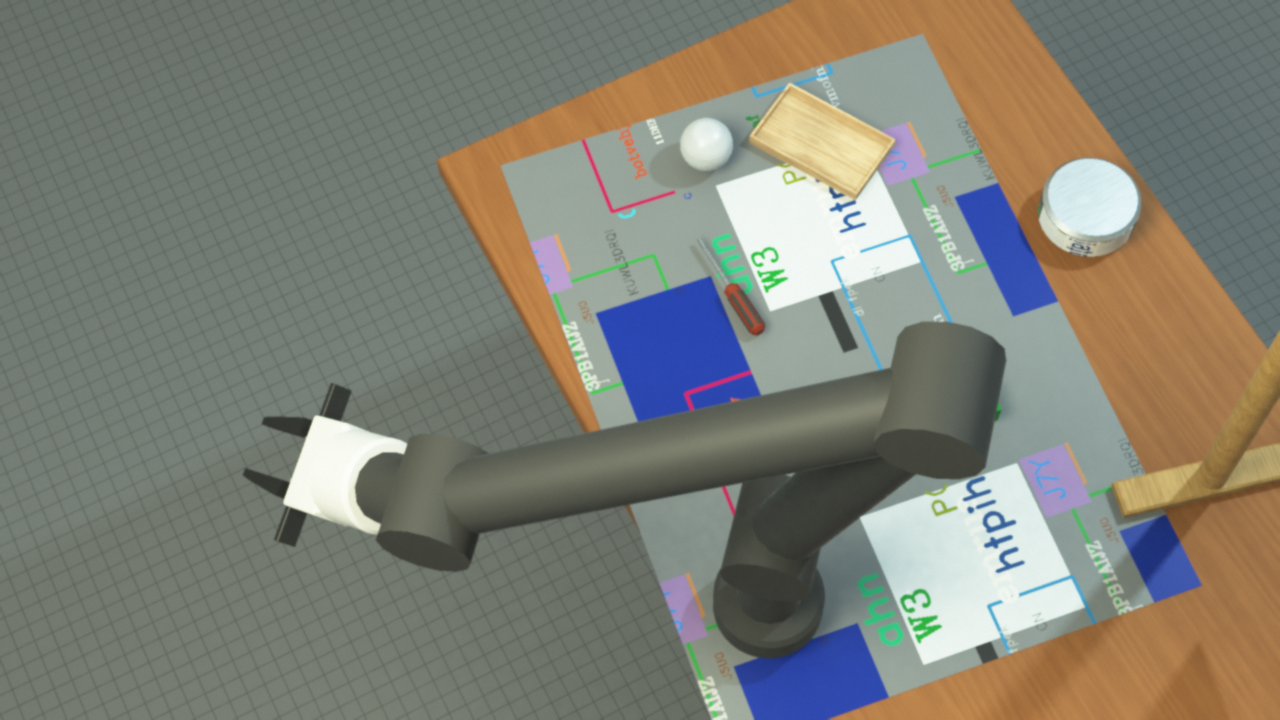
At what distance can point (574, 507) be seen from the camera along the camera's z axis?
4.374 feet

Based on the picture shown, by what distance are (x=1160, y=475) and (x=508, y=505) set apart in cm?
61.0

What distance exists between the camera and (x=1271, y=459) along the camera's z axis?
1.677 metres

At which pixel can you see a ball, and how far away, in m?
(706, 144), 1.783 m

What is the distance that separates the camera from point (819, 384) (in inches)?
49.65

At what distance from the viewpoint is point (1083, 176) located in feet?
5.815

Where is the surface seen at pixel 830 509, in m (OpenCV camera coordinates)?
(0.128, 0.100, 1.361)

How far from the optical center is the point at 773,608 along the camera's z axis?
1.565 m

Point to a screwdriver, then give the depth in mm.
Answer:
(738, 299), 1748 mm

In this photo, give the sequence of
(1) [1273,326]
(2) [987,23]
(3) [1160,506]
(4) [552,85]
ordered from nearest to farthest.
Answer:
(3) [1160,506] → (2) [987,23] → (1) [1273,326] → (4) [552,85]

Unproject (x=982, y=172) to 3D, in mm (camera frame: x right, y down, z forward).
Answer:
(306, -168, 1816)

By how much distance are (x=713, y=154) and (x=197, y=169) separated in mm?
1148

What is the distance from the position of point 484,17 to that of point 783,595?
1511 millimetres

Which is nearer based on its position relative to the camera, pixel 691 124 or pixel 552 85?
pixel 691 124

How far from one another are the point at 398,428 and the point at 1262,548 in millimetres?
1210

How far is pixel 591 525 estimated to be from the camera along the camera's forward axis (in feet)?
8.170

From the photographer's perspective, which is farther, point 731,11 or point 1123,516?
point 731,11

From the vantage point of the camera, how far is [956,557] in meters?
1.657

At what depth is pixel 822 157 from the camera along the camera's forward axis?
1822mm
